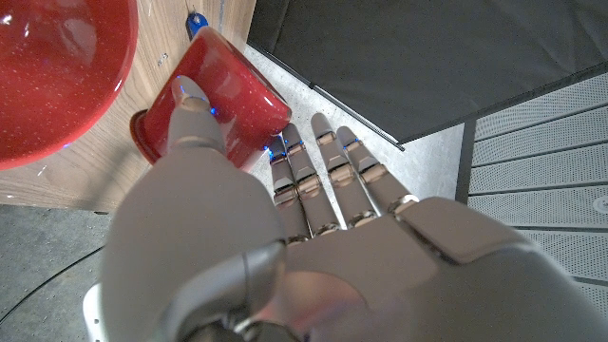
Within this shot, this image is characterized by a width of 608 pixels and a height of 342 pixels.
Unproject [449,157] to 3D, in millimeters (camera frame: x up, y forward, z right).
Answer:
(121, 1449, 1030)

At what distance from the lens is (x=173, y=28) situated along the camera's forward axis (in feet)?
1.143

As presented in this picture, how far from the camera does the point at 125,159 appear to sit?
1.378 ft

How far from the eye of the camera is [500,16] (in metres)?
0.519

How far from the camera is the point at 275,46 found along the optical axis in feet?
2.909

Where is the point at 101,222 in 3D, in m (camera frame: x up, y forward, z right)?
(-0.160, 0.794, -0.744)

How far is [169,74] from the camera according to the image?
0.409m

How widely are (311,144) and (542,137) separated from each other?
126.1 centimetres

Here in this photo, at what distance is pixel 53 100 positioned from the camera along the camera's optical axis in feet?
0.608

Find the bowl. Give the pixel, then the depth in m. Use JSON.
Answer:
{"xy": [57, 77], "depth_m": 0.186}

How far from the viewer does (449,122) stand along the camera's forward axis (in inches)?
34.16

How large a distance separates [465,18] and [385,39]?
20.6 cm

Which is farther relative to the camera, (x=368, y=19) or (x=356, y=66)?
(x=356, y=66)

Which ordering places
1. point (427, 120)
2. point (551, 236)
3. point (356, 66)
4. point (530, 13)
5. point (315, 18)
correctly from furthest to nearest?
point (551, 236) → point (427, 120) → point (356, 66) → point (315, 18) → point (530, 13)

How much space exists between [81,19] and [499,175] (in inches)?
69.95

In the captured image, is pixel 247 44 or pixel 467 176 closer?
pixel 247 44

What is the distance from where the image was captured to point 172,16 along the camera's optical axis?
329 mm

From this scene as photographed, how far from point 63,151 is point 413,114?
1.040 metres
